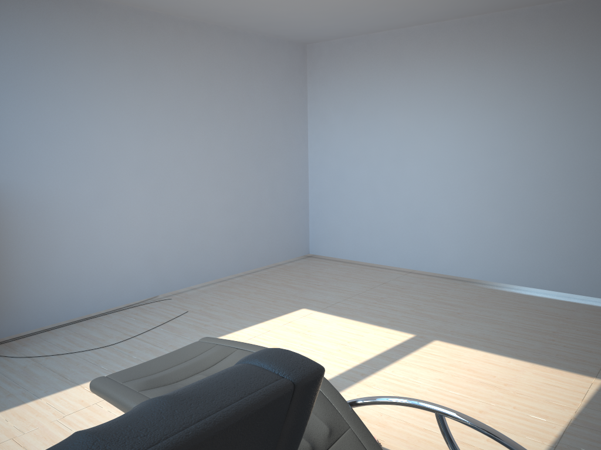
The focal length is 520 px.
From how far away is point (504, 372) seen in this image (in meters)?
3.64

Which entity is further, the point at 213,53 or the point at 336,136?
the point at 336,136

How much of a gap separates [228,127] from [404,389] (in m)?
3.79

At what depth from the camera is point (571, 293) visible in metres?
5.33

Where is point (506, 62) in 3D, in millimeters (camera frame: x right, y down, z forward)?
(2153, -1698, 5447)

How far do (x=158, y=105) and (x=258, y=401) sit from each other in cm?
500

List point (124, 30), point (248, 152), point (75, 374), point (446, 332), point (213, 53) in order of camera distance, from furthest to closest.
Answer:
point (248, 152) > point (213, 53) > point (124, 30) > point (446, 332) > point (75, 374)

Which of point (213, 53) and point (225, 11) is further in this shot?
point (213, 53)

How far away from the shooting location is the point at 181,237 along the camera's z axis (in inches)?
224

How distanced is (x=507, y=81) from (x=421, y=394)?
363 cm

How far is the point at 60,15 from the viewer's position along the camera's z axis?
4.48m

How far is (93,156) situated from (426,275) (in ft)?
13.0

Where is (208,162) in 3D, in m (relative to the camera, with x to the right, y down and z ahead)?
(-1.05, -0.71, 5.89)

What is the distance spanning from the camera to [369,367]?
376cm

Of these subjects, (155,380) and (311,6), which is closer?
(155,380)

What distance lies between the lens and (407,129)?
6.26 metres

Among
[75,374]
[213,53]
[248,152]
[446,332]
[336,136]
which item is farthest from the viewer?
[336,136]

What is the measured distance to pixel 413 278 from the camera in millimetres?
6219

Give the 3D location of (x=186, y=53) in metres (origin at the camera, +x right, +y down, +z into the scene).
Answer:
(-1.21, -1.83, 5.54)

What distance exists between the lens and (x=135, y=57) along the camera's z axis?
16.6ft

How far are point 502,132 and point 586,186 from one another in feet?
3.26

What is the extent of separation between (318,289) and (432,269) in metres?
1.49

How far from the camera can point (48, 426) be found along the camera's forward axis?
3031mm
